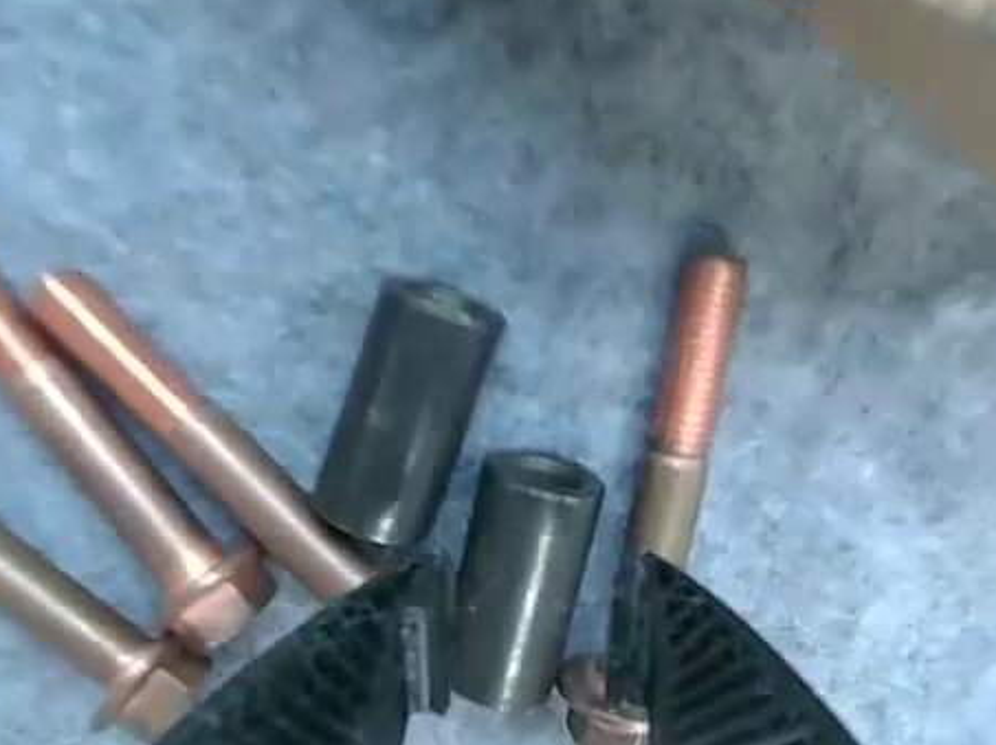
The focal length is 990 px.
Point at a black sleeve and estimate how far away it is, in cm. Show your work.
Location: (526, 559)
Opposite edges: (493, 708), (548, 453)
Size in pixels = √((548 − 493)² + (708 − 453)²) = 261 px
True size ≈ 3.7 cm
Depth = focal length × true size / size in pixels = 990 × 3.7 / 261 = 14.0 cm
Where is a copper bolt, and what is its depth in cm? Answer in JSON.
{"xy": [673, 451], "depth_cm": 14.1}
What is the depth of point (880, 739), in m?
0.160
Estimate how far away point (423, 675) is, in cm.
11.5
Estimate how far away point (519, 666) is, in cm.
14.1
